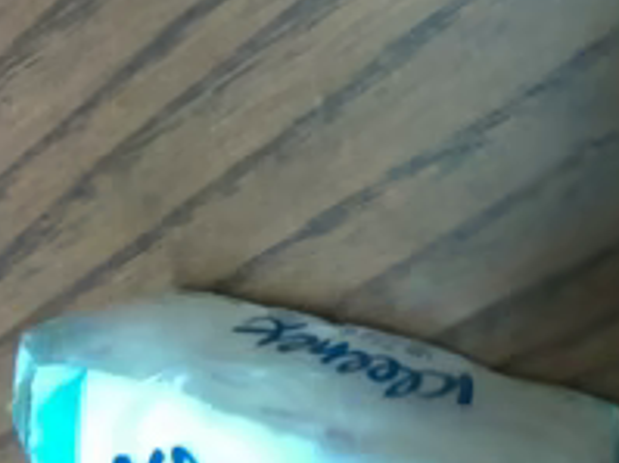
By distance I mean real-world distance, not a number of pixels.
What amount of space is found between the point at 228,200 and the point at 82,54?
0.074 ft

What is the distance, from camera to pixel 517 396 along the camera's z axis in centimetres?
9.3

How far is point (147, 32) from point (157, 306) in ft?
0.094

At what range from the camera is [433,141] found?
9.9 cm

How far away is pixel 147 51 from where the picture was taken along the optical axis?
112 mm

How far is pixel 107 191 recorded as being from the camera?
0.118 m

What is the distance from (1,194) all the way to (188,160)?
0.026 meters

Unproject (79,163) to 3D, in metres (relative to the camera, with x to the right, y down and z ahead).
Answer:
(-0.025, -0.007, 0.120)

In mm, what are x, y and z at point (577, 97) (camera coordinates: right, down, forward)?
(25, -12, 91)

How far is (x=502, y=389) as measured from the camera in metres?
0.095

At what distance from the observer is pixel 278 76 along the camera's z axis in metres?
0.105

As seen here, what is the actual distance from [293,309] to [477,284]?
0.069ft

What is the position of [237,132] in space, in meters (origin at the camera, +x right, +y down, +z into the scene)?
(-0.007, -0.010, 0.109)

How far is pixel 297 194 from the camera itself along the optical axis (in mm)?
107

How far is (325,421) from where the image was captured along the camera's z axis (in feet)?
0.285

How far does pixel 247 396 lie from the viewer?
0.090 metres

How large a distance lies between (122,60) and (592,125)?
0.051m

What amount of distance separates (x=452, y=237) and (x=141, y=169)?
1.43 inches
